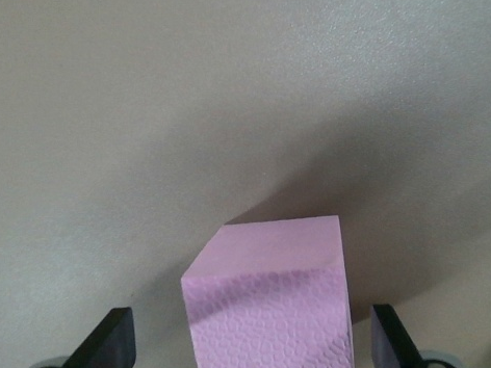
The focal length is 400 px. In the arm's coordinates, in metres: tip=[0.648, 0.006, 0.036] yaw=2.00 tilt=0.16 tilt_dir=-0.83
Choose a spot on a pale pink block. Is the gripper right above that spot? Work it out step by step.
Pale pink block: at (268, 331)
Where the gripper would land: (253, 311)
Gap right in the picture ~ 0.009 m
Gap up in the picture ~ 0.003 m
Picture right, in the arm's axes = (cos(yaw), sin(yaw)) = (cos(2.00), sin(2.00)) = (-0.416, 0.909)
Picture up, in the arm's axes = (-sin(yaw), cos(yaw)) = (-0.909, -0.416)
Move = gap right * picture right + gap up * picture up = 0.009 * (-0.416, 0.909) + 0.003 * (-0.909, -0.416) = (-0.006, 0.007) m
Goal = tip + move = (0.648, 0.006) + (-0.006, 0.007) = (0.642, 0.013) m
Length of the move = sqrt((-0.006)**2 + 0.007**2) = 0.009 m
Lined up (within 0.02 m)? 0.009 < 0.02, so yes
